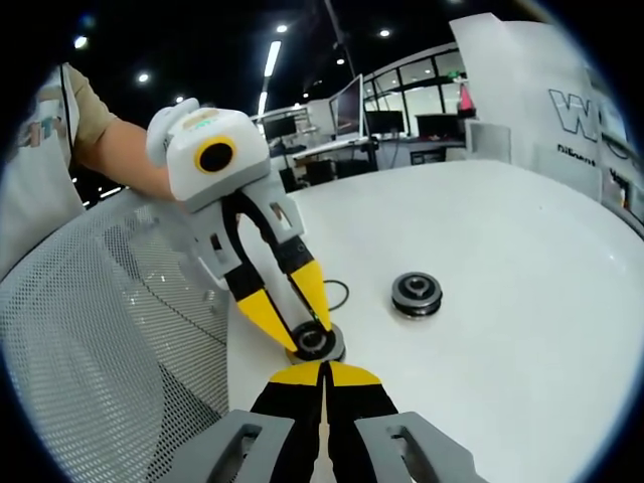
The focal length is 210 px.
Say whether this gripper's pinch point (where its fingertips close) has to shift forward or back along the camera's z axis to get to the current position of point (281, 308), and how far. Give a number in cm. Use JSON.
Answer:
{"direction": "forward", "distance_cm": 7.2}

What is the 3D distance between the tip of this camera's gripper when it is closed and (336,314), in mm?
55

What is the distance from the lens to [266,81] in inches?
101.49

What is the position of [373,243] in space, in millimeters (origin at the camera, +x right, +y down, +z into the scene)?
(63, -16, 266)

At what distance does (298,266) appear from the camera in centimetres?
14.1

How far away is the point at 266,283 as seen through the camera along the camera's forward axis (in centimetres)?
23.7

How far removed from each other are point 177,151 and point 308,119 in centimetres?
458.0

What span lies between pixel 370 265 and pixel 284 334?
13.2 centimetres

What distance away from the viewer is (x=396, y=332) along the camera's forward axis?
0.492ft

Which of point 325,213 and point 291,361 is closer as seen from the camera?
point 291,361

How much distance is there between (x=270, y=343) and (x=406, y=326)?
0.365 feet

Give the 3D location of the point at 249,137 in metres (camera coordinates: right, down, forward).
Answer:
(-0.049, -0.076, 0.116)

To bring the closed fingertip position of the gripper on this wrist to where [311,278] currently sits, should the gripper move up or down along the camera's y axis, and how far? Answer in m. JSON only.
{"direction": "up", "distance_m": 0.047}

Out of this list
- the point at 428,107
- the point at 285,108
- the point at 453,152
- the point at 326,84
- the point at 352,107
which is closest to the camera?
the point at 352,107

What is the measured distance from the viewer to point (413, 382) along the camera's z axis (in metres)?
0.113

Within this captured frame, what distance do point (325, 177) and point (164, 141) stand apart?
3.025 metres

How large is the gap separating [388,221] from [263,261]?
0.632ft

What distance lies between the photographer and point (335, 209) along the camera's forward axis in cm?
39.3

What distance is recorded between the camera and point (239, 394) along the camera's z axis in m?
0.123

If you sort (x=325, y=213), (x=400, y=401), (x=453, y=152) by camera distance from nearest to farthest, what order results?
(x=400, y=401) < (x=325, y=213) < (x=453, y=152)

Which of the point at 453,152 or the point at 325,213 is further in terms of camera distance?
the point at 453,152

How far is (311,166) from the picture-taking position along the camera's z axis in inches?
115.15

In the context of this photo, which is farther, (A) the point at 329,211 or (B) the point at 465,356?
(A) the point at 329,211

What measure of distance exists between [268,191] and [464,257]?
0.215 meters

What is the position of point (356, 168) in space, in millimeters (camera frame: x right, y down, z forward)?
(349, -947, 2169)

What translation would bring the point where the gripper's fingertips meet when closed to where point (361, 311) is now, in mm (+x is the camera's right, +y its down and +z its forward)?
(28, -14, 51)

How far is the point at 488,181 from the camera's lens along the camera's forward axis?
1.421 feet
